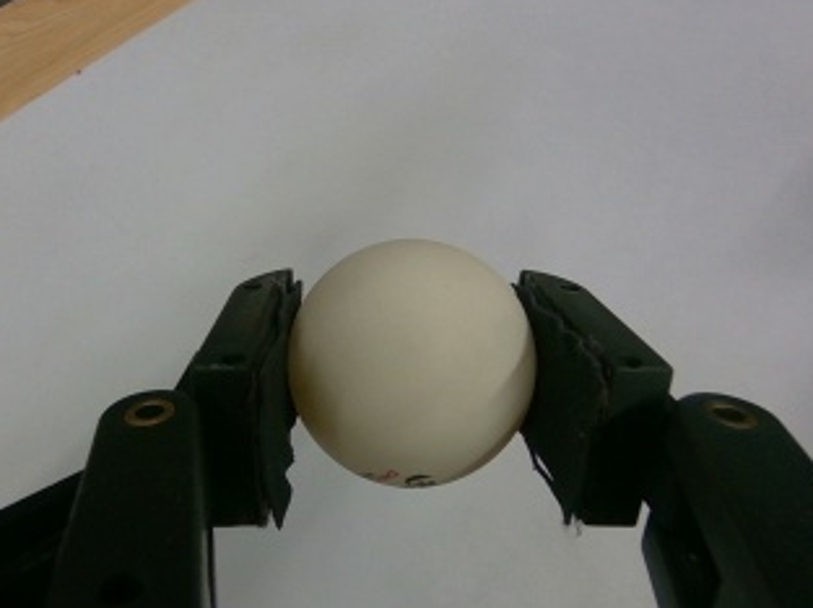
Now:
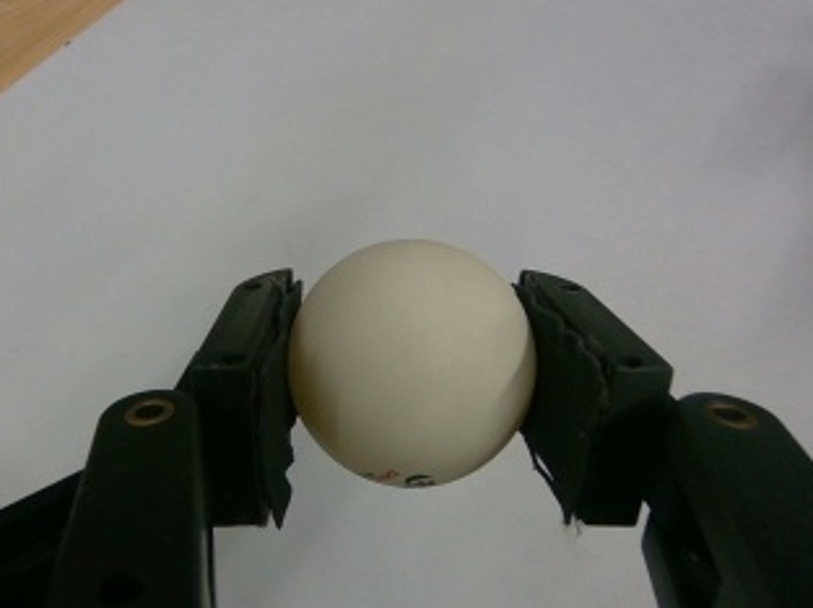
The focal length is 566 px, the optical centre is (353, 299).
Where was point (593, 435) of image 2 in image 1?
on the gripper
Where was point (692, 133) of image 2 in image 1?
[723, 225]
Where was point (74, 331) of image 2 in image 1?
[48, 385]
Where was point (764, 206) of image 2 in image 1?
[796, 312]
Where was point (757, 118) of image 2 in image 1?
[793, 214]
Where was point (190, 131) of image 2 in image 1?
[195, 176]
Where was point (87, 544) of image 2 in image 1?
on the gripper
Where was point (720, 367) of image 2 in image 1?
hidden
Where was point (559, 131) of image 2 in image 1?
[583, 210]
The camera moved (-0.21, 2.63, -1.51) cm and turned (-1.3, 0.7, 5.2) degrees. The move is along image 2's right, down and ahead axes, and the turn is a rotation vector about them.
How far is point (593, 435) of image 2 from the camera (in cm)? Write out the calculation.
Same point in image 1: it moves with the camera, so can't triangulate
Depth by eye ≈ 7.1 cm
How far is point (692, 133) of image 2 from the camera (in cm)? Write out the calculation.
Same point in image 1: (723, 225)
Lens distortion: small
With the camera's turn undone = (723, 225) rotated by (1.3, -0.7, -5.2) degrees = (706, 180)
Parallax in y = 180 - 133 = 47 px
Pixels from centre = 180 - 299 = -119 px
Depth = (focal length * move down - pixels from centre * move ahead) / parallax = (566 * 2.63 - (-119) * (-1.51)) / 47 = (1488.58 - 179.69) / 47 = 1308.89 / 47 = 27.8 cm
